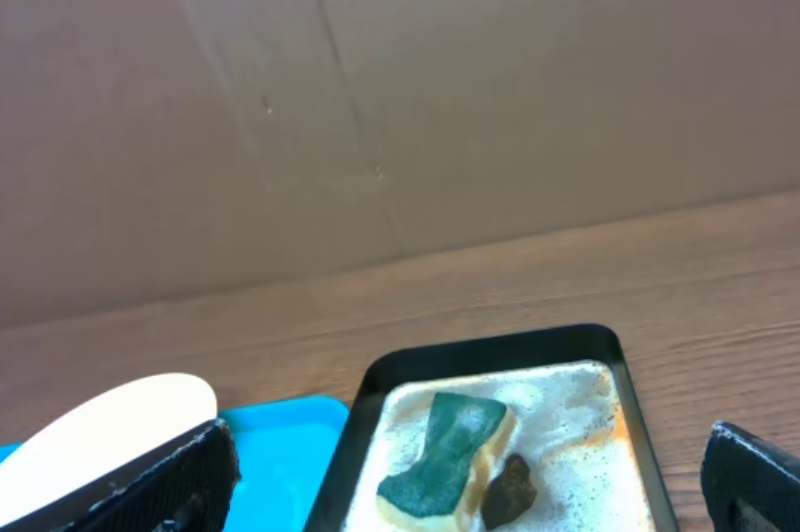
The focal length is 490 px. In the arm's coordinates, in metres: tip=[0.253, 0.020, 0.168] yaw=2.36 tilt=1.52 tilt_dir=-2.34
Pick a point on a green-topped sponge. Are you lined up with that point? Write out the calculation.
Green-topped sponge: pixel (429, 496)
Spot straight below the gripper: below the image
Error right in the image ~ -0.055 m
Error up in the image ~ 0.111 m
Image right, in the arm's axes = (cos(yaw), sin(yaw)) = (cos(2.36), sin(2.36)) = (-0.710, 0.704)
Image up, in the arm's axes = (-sin(yaw), cos(yaw)) = (-0.704, -0.710)
Move = error right * image right + error up * image up = -0.055 * (-0.710, 0.704) + 0.111 * (-0.704, -0.710) = (-0.039, -0.118) m
Target = tip + move = (0.253, 0.020) + (-0.039, -0.118) = (0.214, -0.098) m
Length of the move = sqrt((-0.039)**2 + (-0.118)**2) = 0.124 m
Lined up (within 0.02 m)? 0.124 >= 0.02, so no
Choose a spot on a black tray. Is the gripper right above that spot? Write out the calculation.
Black tray: pixel (566, 344)
Spot straight below the gripper: below the image
Error right in the image ~ 0.040 m
Error up in the image ~ 0.230 m
Image right, in the arm's axes = (cos(yaw), sin(yaw)) = (cos(2.36), sin(2.36)) = (-0.710, 0.704)
Image up, in the arm's axes = (-sin(yaw), cos(yaw)) = (-0.704, -0.710)
Move = error right * image right + error up * image up = 0.040 * (-0.710, 0.704) + 0.230 * (-0.704, -0.710) = (-0.190, -0.135) m
Target = tip + move = (0.253, 0.020) + (-0.190, -0.135) = (0.063, -0.115) m
Length of the move = sqrt((-0.190)**2 + (-0.135)**2) = 0.233 m
Lined up (within 0.02 m)? 0.233 >= 0.02, so no
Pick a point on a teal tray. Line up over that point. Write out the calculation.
Teal tray: pixel (284, 430)
Spot straight below the gripper: below the image
Error right in the image ~ -0.190 m
Error up in the image ~ 0.217 m
Image right, in the arm's axes = (cos(yaw), sin(yaw)) = (cos(2.36), sin(2.36)) = (-0.710, 0.704)
Image up, in the arm's axes = (-sin(yaw), cos(yaw)) = (-0.704, -0.710)
Move = error right * image right + error up * image up = -0.190 * (-0.710, 0.704) + 0.217 * (-0.704, -0.710) = (-0.018, -0.288) m
Target = tip + move = (0.253, 0.020) + (-0.018, -0.288) = (0.235, -0.268) m
Length of the move = sqrt((-0.018)**2 + (-0.288)**2) = 0.289 m
Lined up before the move (within 0.02 m)? 0.289 >= 0.02, so no
